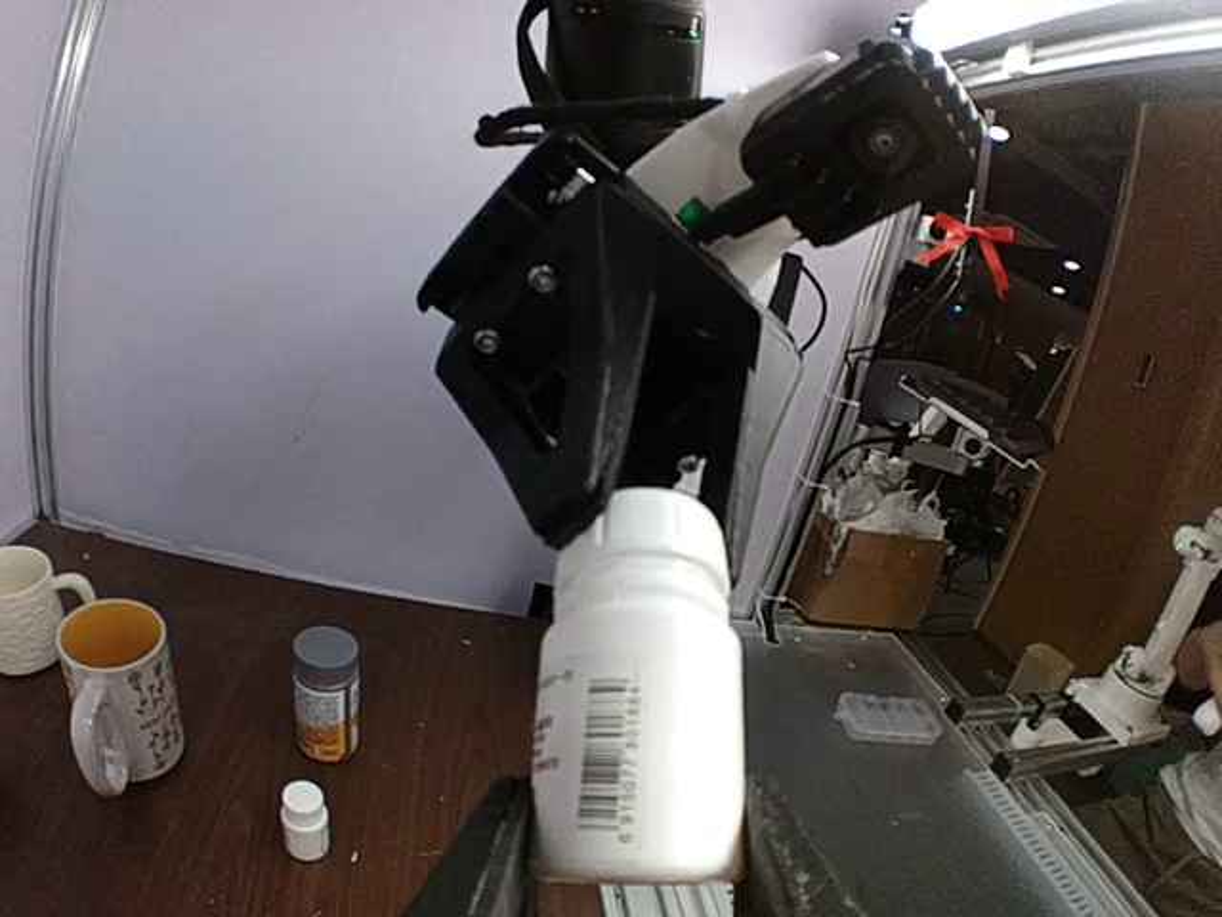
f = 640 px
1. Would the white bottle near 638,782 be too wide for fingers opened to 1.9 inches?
no
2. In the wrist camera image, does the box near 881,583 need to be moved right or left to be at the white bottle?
left
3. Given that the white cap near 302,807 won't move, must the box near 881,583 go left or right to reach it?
left
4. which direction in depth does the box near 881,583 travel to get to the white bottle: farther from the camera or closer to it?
closer
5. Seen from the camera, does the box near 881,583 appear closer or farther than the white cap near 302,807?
farther
